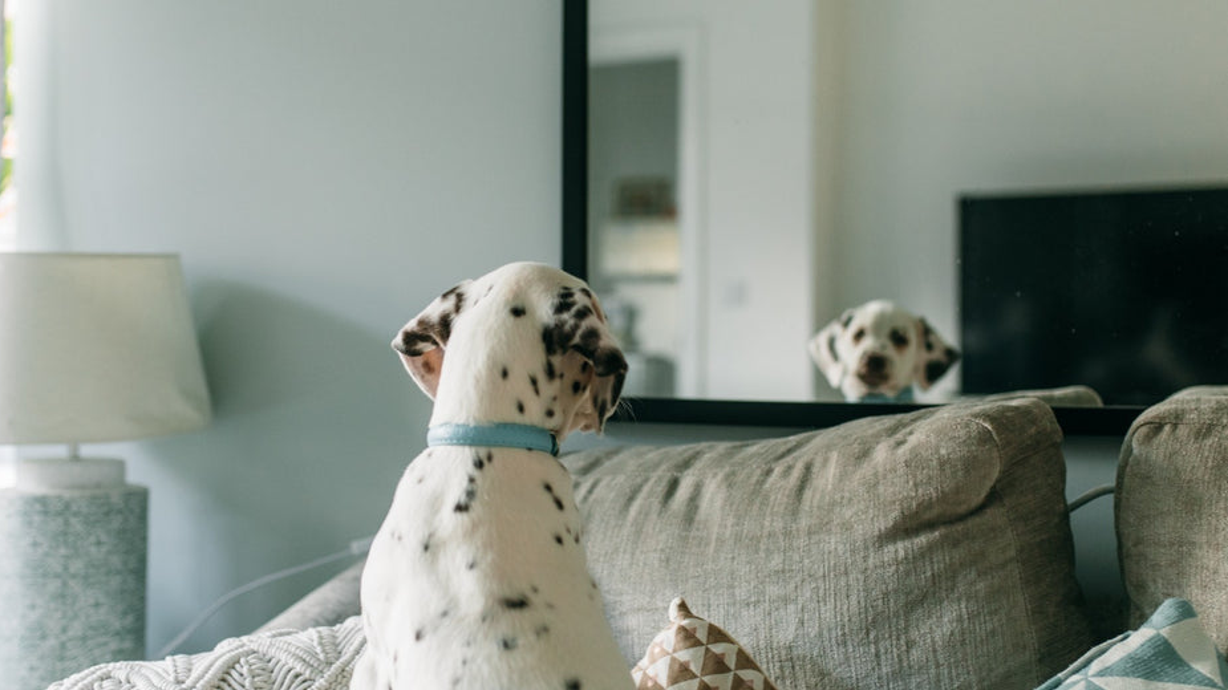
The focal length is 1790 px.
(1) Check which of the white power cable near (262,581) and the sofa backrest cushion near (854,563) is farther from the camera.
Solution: the white power cable
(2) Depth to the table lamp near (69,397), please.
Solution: about 1.83m
